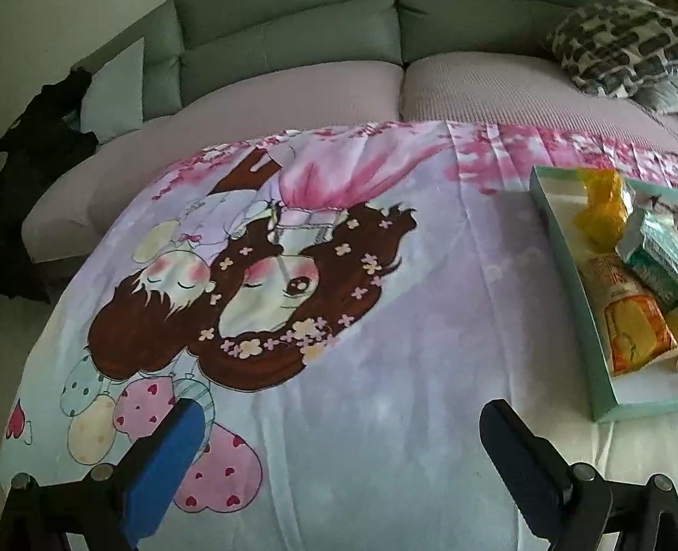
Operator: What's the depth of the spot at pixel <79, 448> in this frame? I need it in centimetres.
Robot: 18.3 centimetres
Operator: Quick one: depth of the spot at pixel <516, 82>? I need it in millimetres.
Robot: 497 millimetres
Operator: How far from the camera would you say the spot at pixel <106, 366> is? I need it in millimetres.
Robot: 234 millimetres
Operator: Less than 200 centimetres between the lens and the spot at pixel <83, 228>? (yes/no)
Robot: yes
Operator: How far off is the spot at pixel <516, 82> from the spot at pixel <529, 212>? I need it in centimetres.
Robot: 43.2 centimetres
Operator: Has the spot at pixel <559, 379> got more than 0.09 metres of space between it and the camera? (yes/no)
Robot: yes
